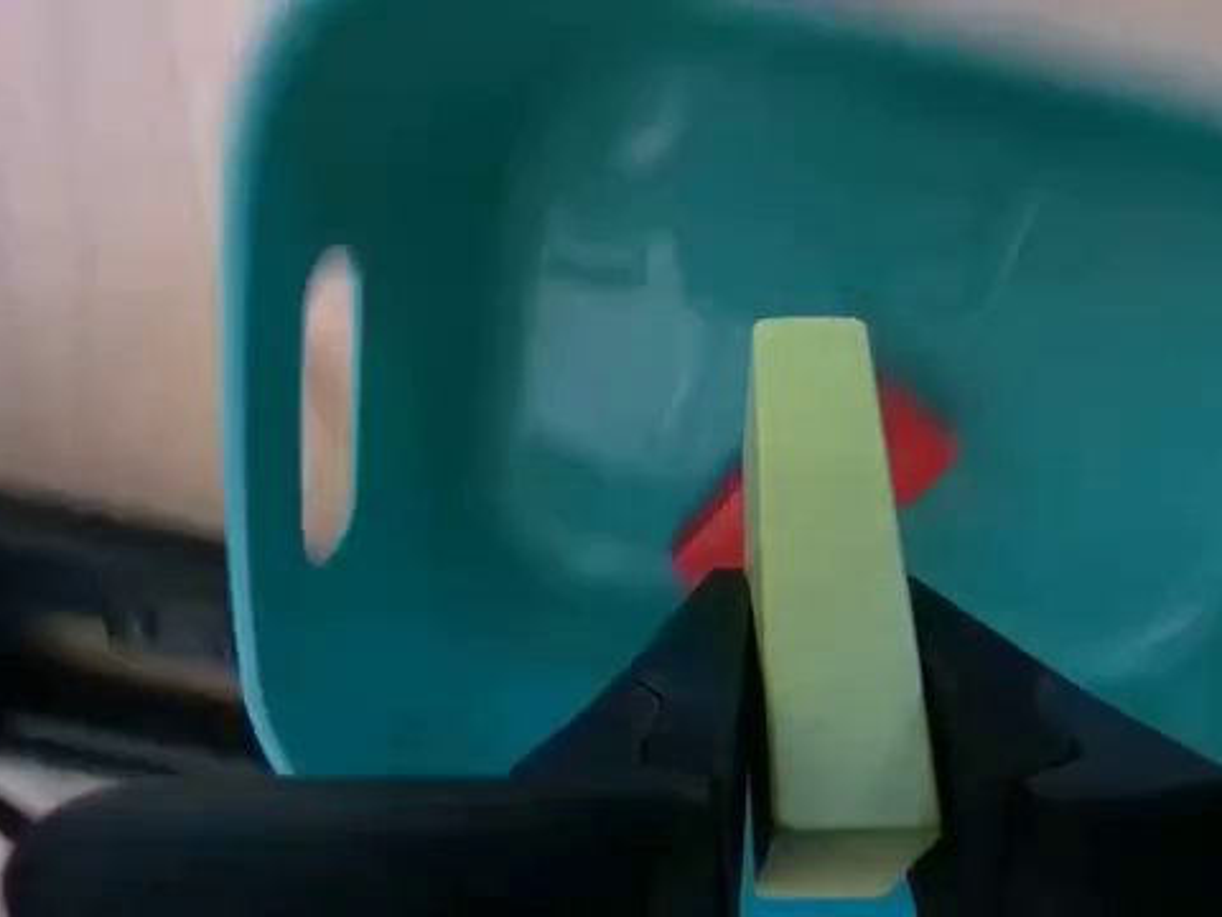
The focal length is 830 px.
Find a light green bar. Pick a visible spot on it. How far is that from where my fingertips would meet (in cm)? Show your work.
Where the fingertips would meet: at (796, 611), depth ≈ 11.0 cm
Light green bar: at (828, 510), depth ≈ 8.8 cm
Ahead = object depth - fingertip depth = 8.8 - 11.0 = -2.2 cm
Right of the fingertips ≈ 0.2 cm
Down from the fingertips ≈ -1.4 cm
Straight-line distance = sqrt(ahead^2 + right^2 + down^2) = sqrt((-2.2)^2 + 0.2^2 + (-1.4)^2) = 2.6 cm
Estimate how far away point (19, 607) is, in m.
0.195
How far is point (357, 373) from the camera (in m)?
0.128
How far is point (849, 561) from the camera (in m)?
0.084
